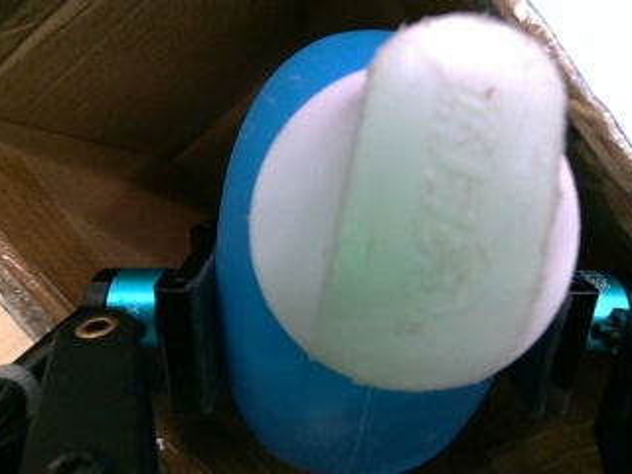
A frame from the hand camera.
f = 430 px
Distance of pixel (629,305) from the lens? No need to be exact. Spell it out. seventy-nine millimetres
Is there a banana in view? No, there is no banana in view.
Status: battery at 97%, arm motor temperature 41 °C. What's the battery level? 97%
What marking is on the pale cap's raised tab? Embossed lettering
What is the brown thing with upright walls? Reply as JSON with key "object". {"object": "cardboard box"}
